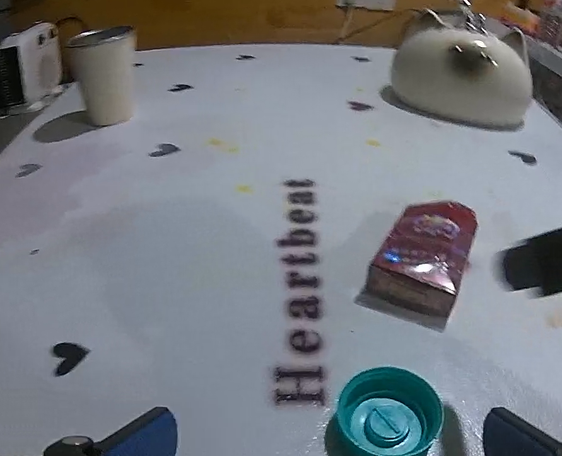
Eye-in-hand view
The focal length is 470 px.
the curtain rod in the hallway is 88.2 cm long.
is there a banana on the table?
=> no, there isn't
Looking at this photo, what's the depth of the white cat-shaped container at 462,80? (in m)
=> About 0.487 metres
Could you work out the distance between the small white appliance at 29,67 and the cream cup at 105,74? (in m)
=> About 0.896 metres
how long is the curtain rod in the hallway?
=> the curtain rod in the hallway is 88.2 cm long.
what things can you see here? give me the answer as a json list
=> ["cream cup", "white cat-shaped container", "red shiny carton", "teal bottle cap", "small white appliance", "white tabletop with hearts", "gripper fingers"]
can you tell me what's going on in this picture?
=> a gripper is over a white heart-patterned table with a teal cap, a small red carton, a cream cup and a cat-shaped container on it.
